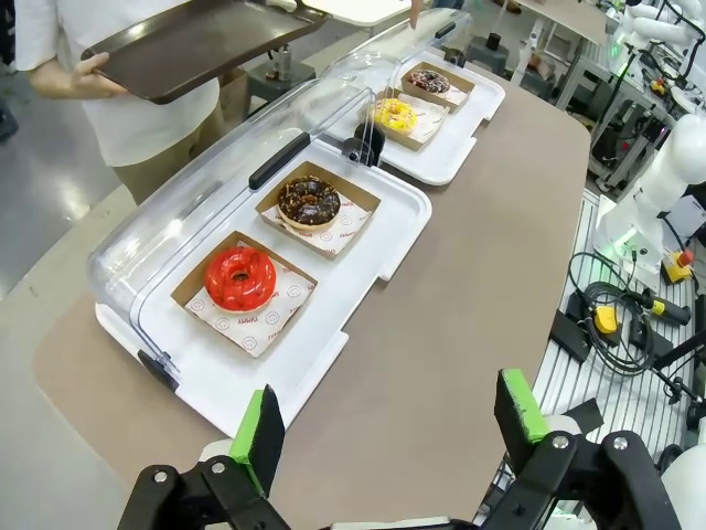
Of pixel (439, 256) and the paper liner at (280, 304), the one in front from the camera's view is the paper liner at (280, 304).
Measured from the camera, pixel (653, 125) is 164cm away.
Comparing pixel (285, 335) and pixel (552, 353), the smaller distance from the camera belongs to pixel (285, 335).
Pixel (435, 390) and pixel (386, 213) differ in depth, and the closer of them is pixel (435, 390).
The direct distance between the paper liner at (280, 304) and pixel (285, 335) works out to 4cm.
